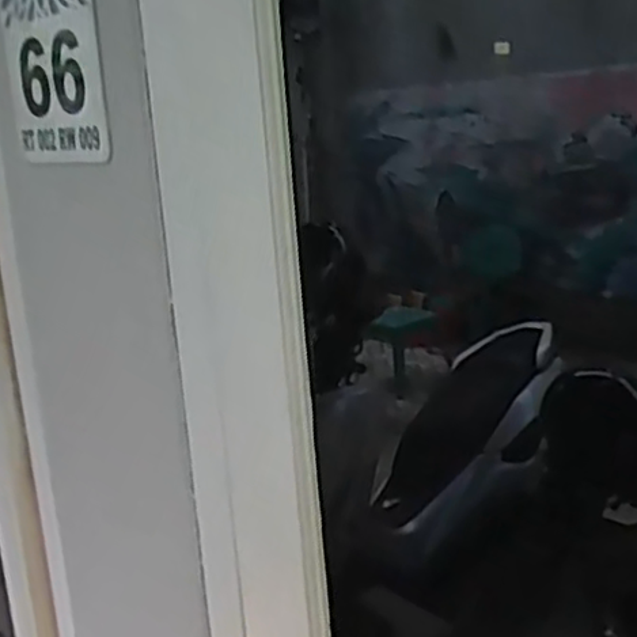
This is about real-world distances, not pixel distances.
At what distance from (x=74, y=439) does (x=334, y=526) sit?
5.159ft

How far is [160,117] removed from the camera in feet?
1.947

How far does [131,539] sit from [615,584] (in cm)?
110.7

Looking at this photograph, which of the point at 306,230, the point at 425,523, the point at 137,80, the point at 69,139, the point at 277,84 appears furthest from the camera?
the point at 425,523

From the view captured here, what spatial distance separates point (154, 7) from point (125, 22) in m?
0.022

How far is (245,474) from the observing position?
0.611 metres

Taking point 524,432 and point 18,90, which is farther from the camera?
point 524,432

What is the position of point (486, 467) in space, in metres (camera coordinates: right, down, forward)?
(0.525, 0.467, 2.711)

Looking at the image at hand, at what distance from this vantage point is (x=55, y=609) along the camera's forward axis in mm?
935

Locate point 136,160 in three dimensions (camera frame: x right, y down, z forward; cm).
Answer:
(-12.8, -11.1, 59.8)

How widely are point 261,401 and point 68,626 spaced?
47.4 centimetres

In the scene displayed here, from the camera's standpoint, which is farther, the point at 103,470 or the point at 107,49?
the point at 103,470

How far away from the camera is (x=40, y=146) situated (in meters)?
0.709

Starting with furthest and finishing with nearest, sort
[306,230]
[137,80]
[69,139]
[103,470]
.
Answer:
1. [306,230]
2. [103,470]
3. [69,139]
4. [137,80]

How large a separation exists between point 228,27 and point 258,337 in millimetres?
237

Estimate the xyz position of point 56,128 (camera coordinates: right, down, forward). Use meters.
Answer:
(-0.210, -0.153, 0.678)

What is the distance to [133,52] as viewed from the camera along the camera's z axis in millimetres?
582

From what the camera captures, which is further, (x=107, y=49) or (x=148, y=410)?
(x=148, y=410)

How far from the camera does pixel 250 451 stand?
61.1cm

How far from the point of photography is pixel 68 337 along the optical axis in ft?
2.722

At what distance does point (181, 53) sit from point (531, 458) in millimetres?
2431

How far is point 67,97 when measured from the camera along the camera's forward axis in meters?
0.657

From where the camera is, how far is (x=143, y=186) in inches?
23.75
